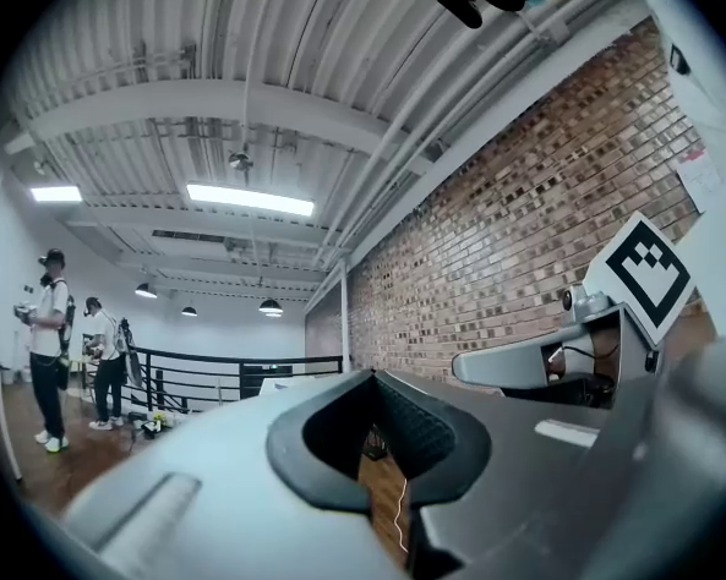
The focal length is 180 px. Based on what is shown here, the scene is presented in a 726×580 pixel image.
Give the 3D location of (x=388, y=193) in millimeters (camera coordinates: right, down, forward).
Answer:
(336, -1291, 2285)

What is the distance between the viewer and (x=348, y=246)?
309.6 centimetres

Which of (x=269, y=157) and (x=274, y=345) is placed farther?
(x=274, y=345)

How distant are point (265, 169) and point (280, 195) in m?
0.73

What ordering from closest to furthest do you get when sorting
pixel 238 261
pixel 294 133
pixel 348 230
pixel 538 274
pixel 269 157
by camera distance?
pixel 538 274
pixel 294 133
pixel 269 157
pixel 348 230
pixel 238 261

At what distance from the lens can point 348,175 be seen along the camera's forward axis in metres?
1.96

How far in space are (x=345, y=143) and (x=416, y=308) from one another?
151.4 cm

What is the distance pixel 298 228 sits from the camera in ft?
9.14

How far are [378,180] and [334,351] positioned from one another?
3213mm

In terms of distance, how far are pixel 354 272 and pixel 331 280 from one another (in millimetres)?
1239

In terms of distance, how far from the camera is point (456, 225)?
122.6cm

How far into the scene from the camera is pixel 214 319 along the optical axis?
5132 millimetres

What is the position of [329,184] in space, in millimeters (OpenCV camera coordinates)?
(-419, -1302, 2075)

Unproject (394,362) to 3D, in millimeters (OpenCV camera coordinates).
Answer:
(319, 748, 1809)

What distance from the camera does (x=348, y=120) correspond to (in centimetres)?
109.4

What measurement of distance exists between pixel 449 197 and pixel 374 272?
132.1cm

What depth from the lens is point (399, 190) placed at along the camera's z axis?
7.123 feet

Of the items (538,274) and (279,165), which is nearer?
(538,274)

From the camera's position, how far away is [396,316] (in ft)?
6.12

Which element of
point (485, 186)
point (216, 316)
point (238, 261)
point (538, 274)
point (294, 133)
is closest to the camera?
point (538, 274)

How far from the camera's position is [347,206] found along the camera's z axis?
6.490ft

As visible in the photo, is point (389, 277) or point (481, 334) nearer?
point (481, 334)

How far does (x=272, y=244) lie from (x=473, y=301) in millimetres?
3469
